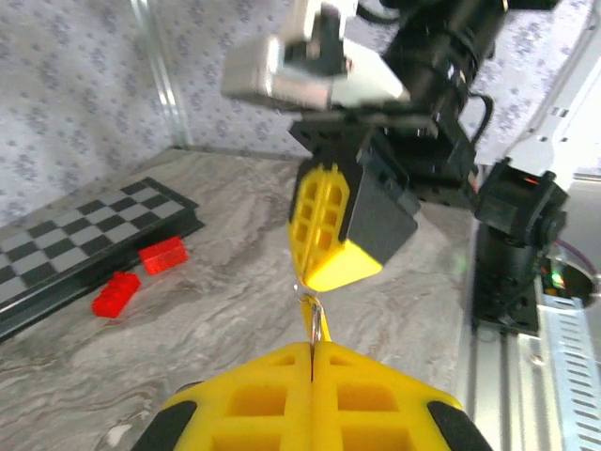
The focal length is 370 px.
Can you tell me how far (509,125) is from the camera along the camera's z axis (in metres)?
0.663

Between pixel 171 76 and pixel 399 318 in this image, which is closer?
pixel 399 318

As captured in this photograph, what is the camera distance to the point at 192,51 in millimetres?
837

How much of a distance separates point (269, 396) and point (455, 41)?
0.674 ft

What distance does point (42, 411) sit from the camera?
37.6 cm

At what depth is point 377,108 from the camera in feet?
0.620

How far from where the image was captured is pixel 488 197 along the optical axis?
401 millimetres

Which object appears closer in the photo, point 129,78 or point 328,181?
point 328,181

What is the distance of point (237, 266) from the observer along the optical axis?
53.7 cm

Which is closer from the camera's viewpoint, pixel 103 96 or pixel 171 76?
pixel 103 96

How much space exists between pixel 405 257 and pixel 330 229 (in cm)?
36.1

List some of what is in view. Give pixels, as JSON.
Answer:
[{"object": "thin silver keyring", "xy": [316, 319]}]

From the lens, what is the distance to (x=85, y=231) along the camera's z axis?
571 mm

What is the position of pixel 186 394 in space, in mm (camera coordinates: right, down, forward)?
(-22, 31, 67)

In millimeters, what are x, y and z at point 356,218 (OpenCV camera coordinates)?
(25, -4, 178)

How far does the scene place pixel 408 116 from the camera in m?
0.173

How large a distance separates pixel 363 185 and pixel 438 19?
0.352ft

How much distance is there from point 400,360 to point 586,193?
0.482 metres
